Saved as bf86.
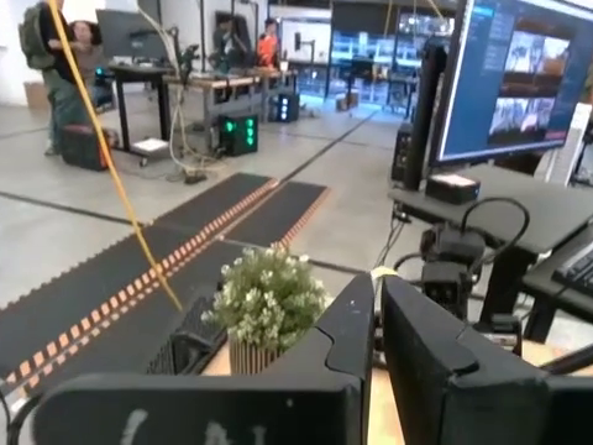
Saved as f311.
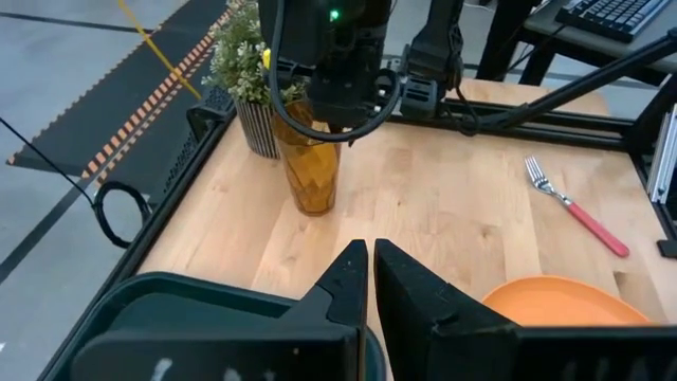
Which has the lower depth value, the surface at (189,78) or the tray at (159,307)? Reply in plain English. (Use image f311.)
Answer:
Should be the tray at (159,307).
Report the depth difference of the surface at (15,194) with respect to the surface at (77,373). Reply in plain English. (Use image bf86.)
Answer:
Roughly 1.62m.
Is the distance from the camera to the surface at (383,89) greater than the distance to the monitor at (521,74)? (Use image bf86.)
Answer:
Yes
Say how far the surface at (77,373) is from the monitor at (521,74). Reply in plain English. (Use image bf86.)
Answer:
About 1.91m.
